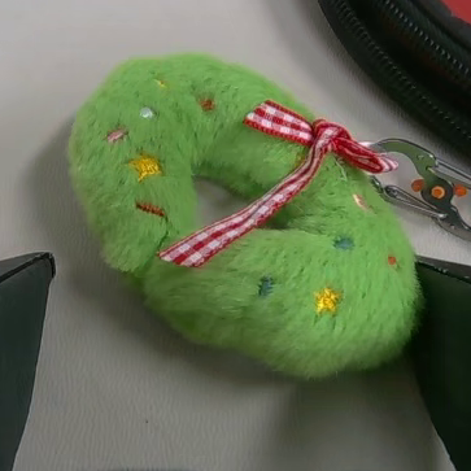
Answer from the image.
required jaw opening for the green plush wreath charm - 5 cm
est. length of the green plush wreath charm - 8 cm
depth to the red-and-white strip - 10 cm
